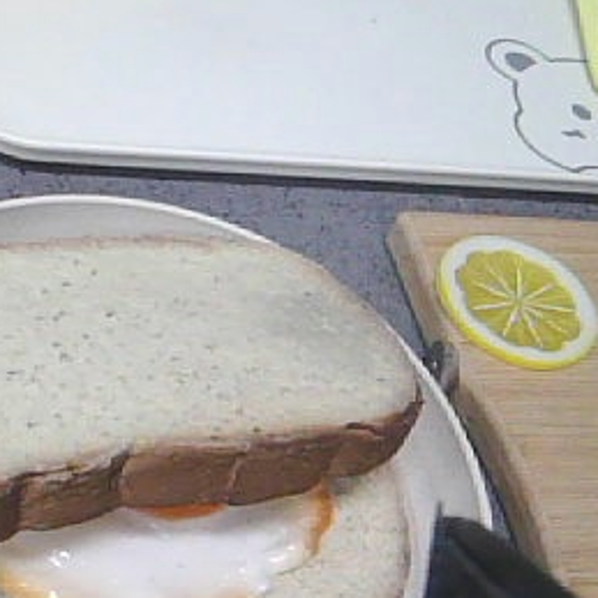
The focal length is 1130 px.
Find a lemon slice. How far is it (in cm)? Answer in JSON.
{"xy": [516, 303], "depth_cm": 39.3}
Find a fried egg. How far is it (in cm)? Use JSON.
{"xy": [160, 555], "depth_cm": 28.9}
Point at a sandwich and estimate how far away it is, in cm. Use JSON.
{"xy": [151, 444], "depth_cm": 27.0}
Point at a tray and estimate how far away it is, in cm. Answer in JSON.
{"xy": [361, 17], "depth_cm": 52.4}
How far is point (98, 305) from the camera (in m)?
0.32
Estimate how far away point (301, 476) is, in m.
0.30
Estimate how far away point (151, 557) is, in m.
0.29
